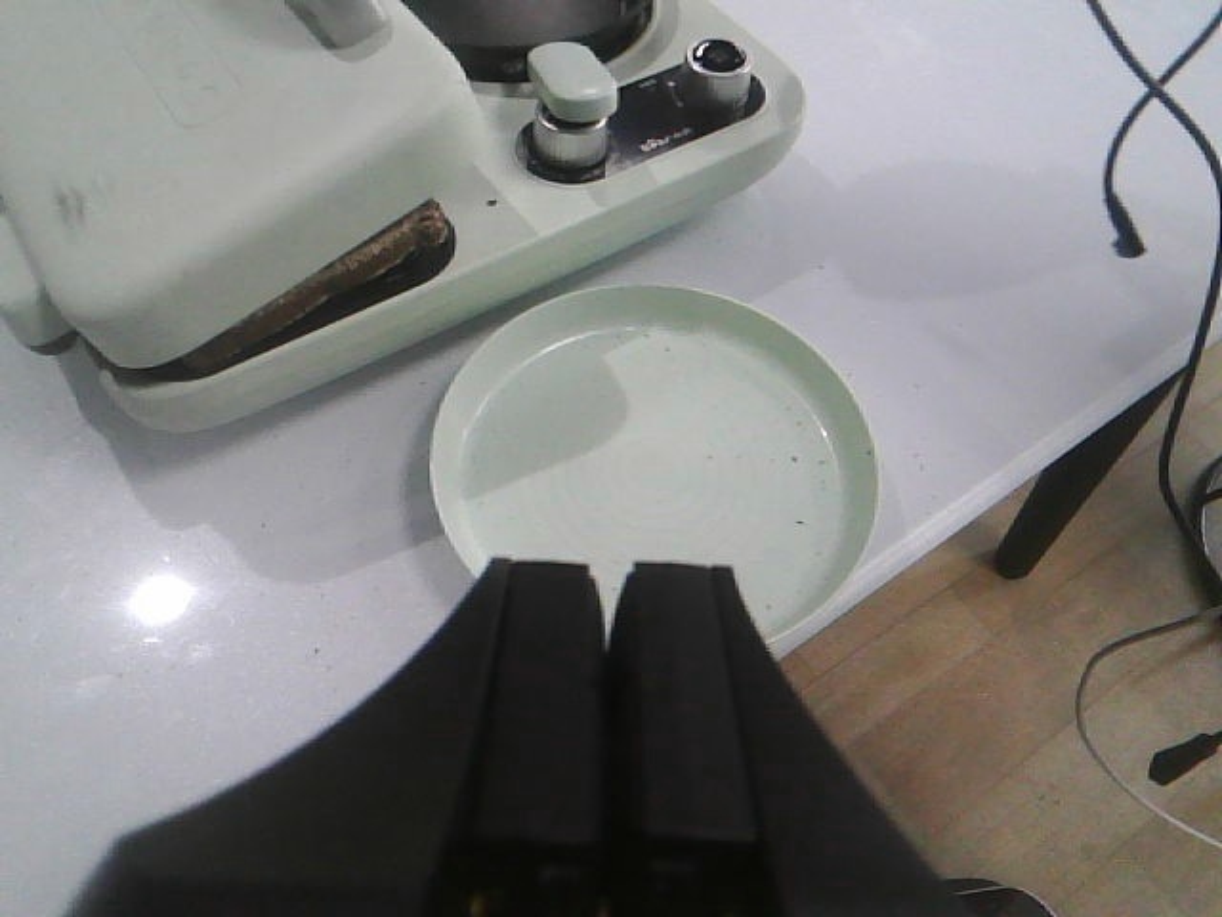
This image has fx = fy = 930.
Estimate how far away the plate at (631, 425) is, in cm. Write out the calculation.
Actual span ≈ 18.4 cm
Edges: (440, 416), (877, 489)
Span in pixels = √((877 - 440)² + (489 - 416)²) = 443 px
Depth = focal length · actual span / span in pixels = 930 · 18.4 / 443 = 38.6 cm
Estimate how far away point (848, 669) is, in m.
1.178
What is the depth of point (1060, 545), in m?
1.293
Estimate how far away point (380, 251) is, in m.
0.358
